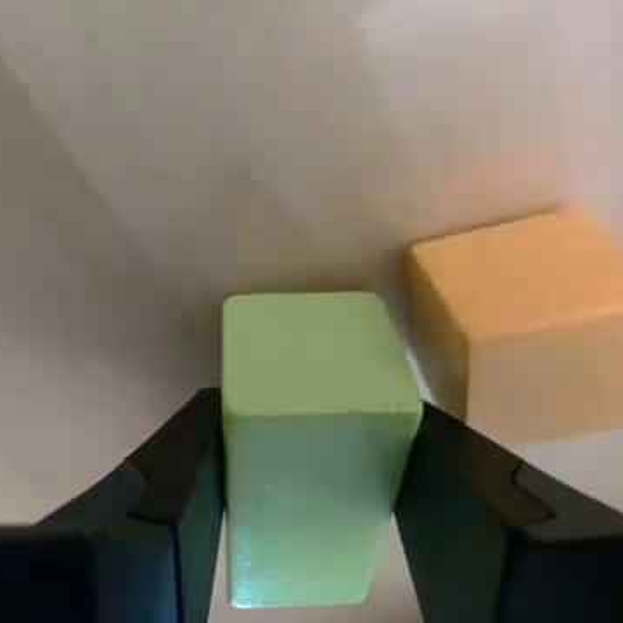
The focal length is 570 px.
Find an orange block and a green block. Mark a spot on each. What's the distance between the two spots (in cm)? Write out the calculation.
Orange block: pixel (540, 321), depth ≈ 8.0 cm
Green block: pixel (312, 431), depth ≈ 8.1 cm
Offset in the image plane ≈ 3.6 cm
Depth offset = 8.1 - 8.0 = 0.1 cm
Straight-line distance = √(offset in the image plane² + depth offset²) = √(3.6² + 0.1²) = 3.6 cm
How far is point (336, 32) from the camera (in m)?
0.081
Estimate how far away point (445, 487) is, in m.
0.077
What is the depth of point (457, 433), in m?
0.084
